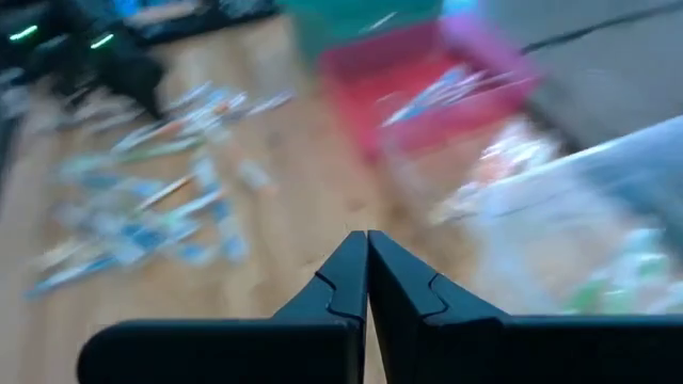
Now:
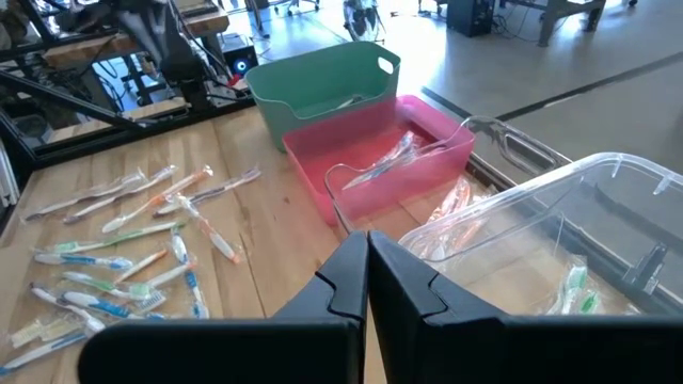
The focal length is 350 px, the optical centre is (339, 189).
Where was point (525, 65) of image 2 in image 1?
out of view
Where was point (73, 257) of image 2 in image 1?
[92, 177]
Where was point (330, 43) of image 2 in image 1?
out of view
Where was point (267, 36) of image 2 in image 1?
out of view
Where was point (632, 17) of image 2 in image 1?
out of view
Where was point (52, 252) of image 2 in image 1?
[70, 166]
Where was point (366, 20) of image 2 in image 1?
out of view
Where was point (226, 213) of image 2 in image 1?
[255, 140]
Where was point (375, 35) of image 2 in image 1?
out of view
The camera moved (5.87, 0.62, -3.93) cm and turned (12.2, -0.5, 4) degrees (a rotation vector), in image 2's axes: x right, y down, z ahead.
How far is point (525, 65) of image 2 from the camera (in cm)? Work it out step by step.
In image 1: out of view, so can't triangulate
Estimated depth ≈ 271.5 cm
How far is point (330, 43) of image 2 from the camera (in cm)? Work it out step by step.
In image 1: out of view, so can't triangulate
Estimated depth ≈ 344.2 cm
